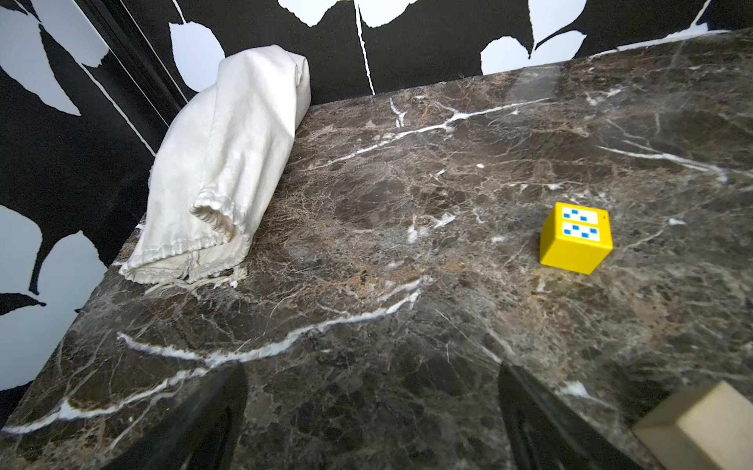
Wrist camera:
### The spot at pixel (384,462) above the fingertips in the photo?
No.

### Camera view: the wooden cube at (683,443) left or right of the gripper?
My answer: right.

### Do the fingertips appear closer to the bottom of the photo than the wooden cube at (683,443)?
No.

